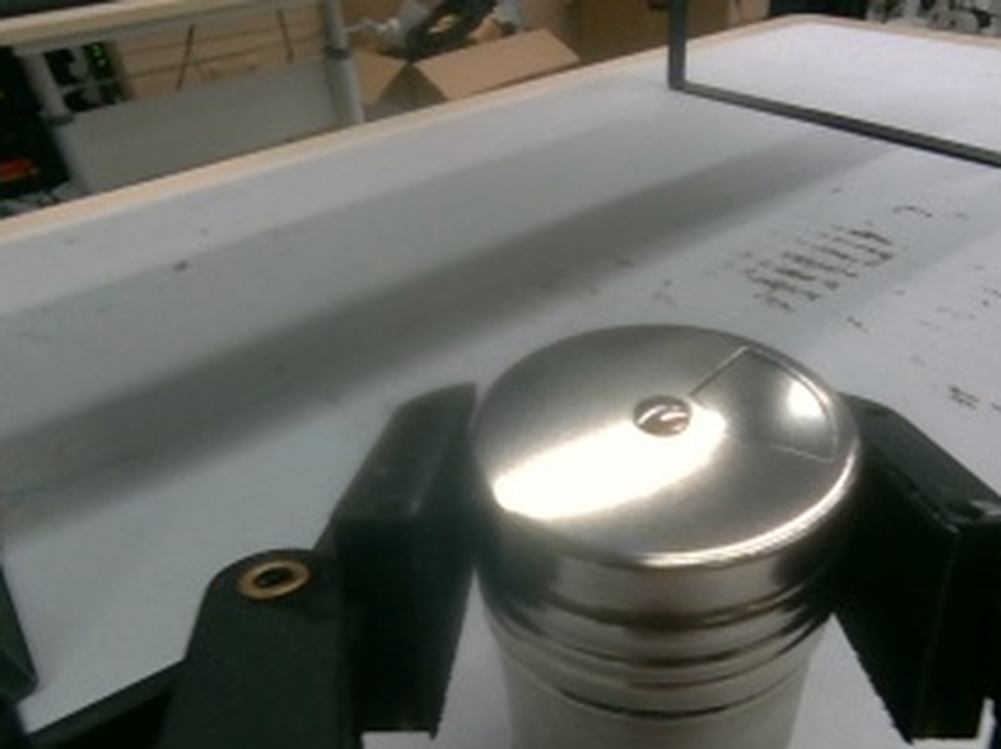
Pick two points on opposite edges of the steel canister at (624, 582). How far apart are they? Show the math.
Real size ≈ 3.3 cm
Endpoints: (484, 582), (824, 582)
Apparent size = 824 - 484 = 340 px
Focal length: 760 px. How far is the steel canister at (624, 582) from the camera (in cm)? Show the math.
Depth = focal length * real size / apparent size = 760 * 3.3 / 340 = 7.4 cm
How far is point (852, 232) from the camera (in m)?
0.293
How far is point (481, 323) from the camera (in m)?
0.251
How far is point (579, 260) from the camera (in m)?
0.284
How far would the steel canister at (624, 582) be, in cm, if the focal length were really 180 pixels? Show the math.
Depth = focal length * real size / apparent size = 180 * 3.3 / 340 = 1.7 cm
